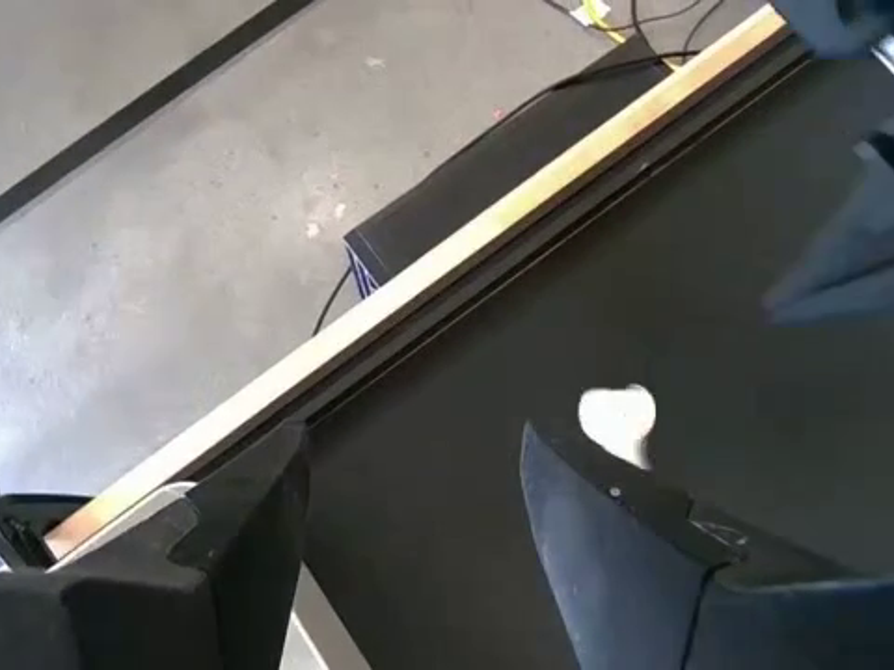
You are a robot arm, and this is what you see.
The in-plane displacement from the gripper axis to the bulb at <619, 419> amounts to 0.120 m right and 0.087 m down.
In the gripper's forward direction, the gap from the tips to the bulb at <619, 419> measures 0.179 m.
